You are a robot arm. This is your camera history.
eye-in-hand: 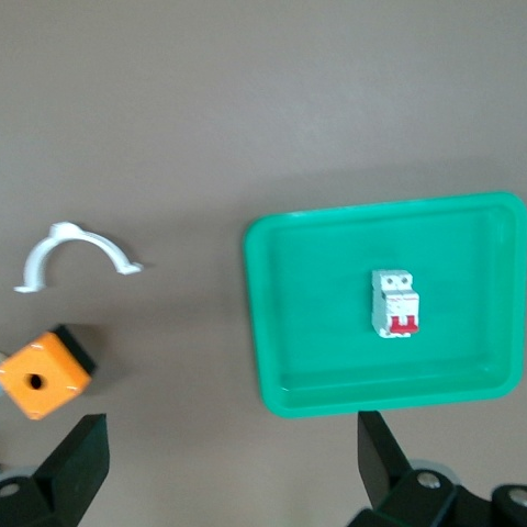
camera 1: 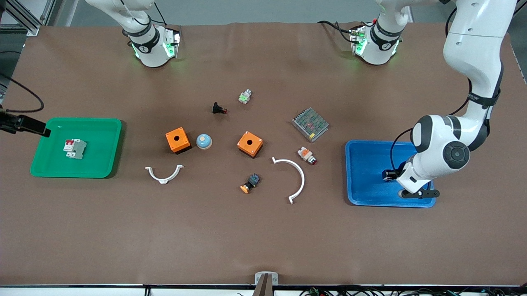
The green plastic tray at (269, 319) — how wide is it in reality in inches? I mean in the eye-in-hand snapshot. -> ~13.3 inches.
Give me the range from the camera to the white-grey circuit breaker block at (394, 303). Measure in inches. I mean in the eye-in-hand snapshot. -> ~18.6 inches.
